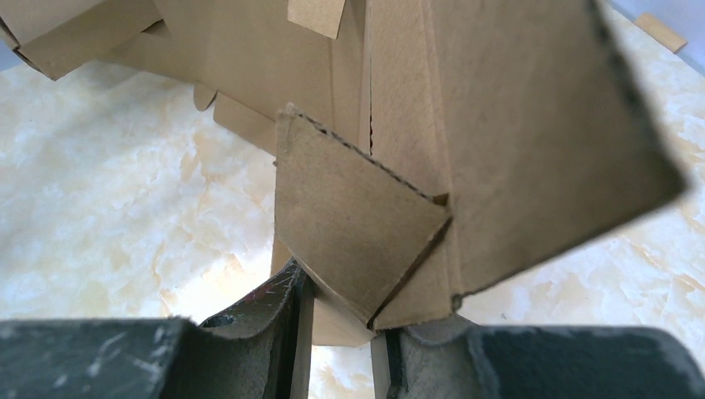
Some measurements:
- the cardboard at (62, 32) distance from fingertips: 0.28 meters
